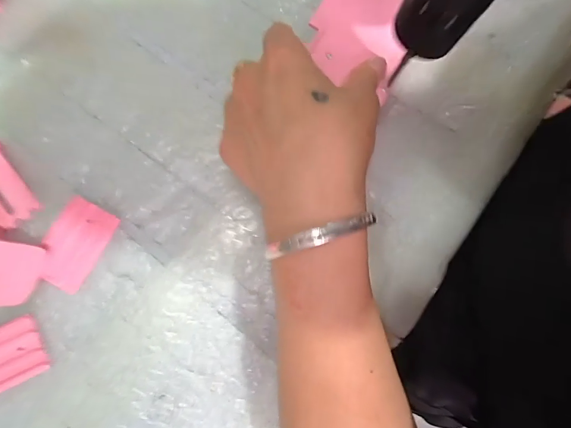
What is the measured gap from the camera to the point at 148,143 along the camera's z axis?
0.244 metres

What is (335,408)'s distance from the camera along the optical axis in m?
0.141

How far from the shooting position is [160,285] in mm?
226

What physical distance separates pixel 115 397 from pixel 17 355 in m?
0.066

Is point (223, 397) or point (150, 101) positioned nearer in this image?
point (223, 397)

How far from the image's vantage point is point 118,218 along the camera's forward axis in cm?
23.4

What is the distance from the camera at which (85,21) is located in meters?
0.268

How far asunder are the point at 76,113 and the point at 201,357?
7.59 inches

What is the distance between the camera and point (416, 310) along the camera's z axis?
0.227m

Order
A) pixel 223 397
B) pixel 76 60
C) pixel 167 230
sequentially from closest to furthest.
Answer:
pixel 223 397 < pixel 167 230 < pixel 76 60

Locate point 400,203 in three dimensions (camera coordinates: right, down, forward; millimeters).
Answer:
(78, -7, 237)

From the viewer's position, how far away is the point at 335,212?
143mm

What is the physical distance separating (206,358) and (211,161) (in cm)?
12.9

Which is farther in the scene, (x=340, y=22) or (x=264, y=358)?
(x=340, y=22)

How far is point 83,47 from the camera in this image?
262 mm

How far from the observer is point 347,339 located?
5.65 inches

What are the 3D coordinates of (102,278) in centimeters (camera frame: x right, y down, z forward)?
(-11.9, 4.2, 22.7)

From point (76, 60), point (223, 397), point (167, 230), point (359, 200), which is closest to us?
point (359, 200)

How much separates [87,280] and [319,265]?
6.57 inches

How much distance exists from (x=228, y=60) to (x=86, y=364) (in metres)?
0.228

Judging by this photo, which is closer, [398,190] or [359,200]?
[359,200]

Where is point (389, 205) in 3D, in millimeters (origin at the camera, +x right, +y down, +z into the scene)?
(71, -5, 237)

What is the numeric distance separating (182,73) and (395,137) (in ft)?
0.534
